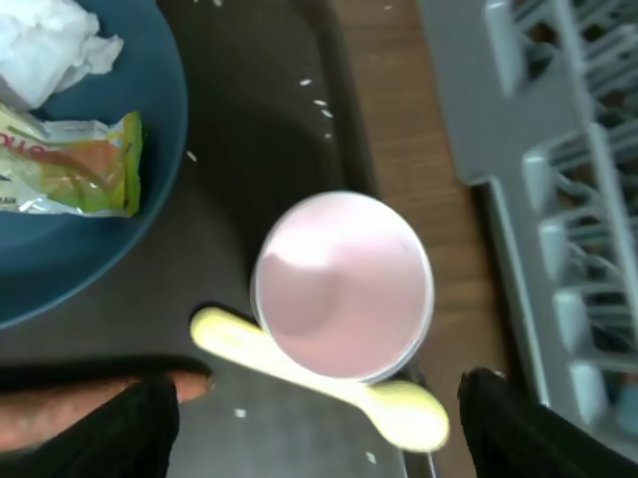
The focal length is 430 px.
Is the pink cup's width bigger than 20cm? No.
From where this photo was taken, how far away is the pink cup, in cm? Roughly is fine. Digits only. 21
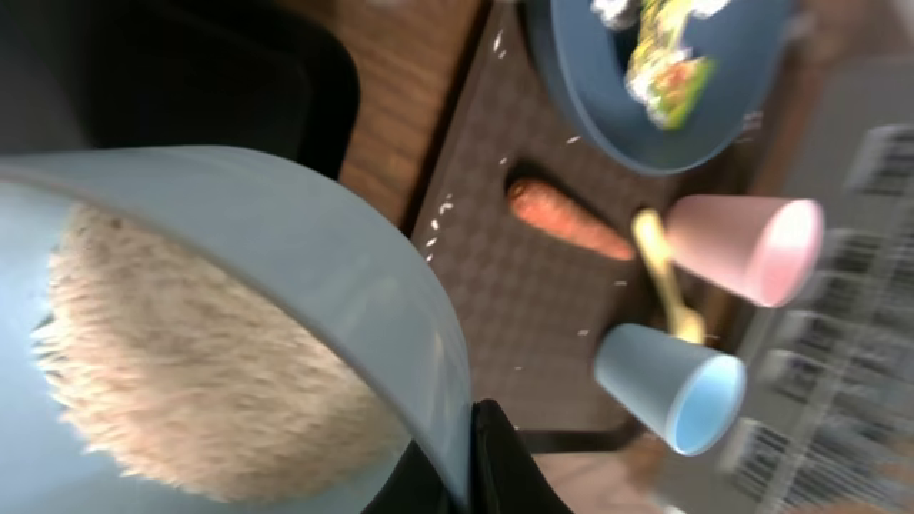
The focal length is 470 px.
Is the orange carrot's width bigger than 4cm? No.
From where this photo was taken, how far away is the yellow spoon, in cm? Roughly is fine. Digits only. 40
